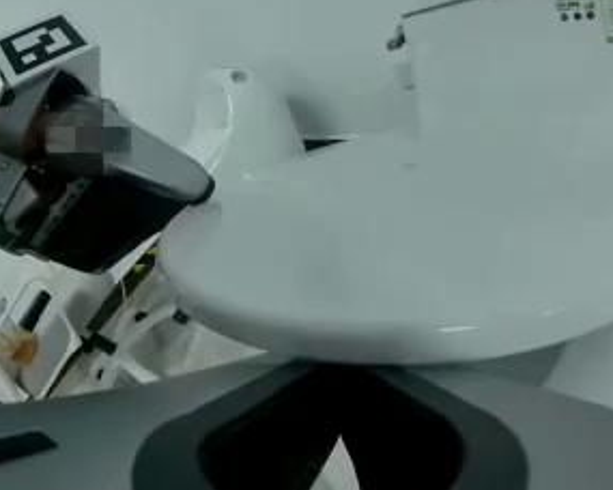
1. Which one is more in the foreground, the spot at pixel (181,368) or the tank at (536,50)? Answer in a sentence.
Comparing the spot at pixel (181,368) and the tank at (536,50), the smaller distance from the camera belongs to the tank at (536,50).
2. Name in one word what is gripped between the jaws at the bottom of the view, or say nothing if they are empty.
Nothing
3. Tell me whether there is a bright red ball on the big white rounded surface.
No, there is no red ball on the white surface.
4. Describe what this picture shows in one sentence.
A large, smooth white rounded surface fills the middle of the view, with dark gripper parts along the bottom, another dark device bearing a black-and-white square marker at the upper left, and some clutter at the lower left.
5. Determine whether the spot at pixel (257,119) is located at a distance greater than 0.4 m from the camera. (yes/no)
yes
